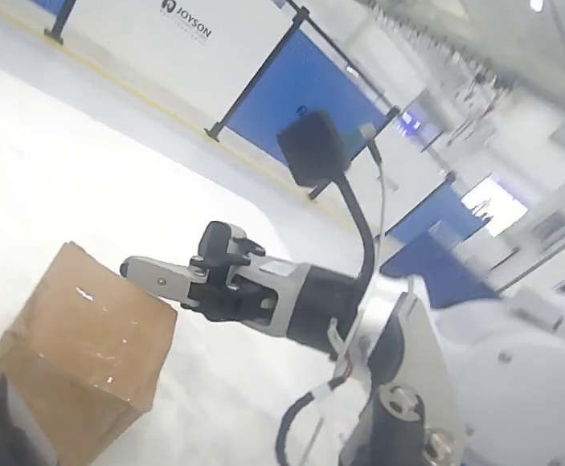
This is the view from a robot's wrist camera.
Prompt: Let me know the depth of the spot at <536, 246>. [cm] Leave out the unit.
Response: 587.5

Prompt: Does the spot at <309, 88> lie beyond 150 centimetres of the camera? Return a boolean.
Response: True

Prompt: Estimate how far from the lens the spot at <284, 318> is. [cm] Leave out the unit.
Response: 25.3

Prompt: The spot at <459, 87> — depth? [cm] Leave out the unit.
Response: 675.0

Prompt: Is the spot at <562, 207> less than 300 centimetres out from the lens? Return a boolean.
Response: False

